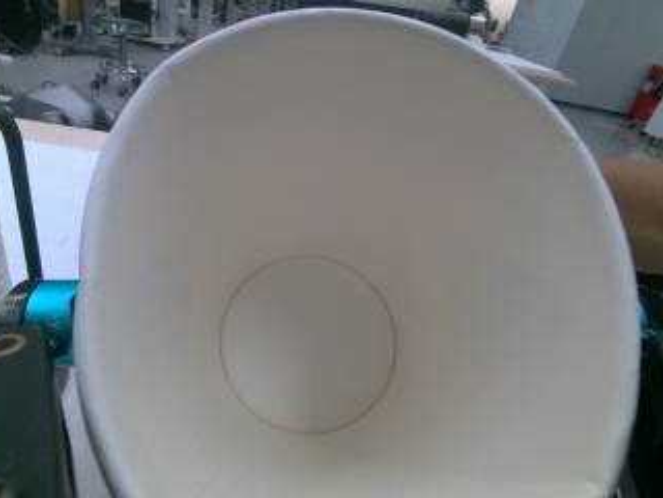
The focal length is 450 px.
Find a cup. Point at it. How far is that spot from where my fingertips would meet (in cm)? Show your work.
Where the fingertips would meet: pixel (318, 279), depth ≈ 11.4 cm
Cup: pixel (307, 312), depth ≈ 13.3 cm
Forward = object depth - fingertip depth = 13.3 - 11.4 = 1.9 cm
Right of the fingertips ≈ -0.1 cm
Down from the fingertips ≈ 1.1 cm
Total distance = √(forward² + right² + down²) = √(1.9² + (-0.1)² + 1.1²) = 2.2 cm
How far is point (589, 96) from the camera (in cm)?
428.9
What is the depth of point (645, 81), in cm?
419.5
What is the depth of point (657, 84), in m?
4.148
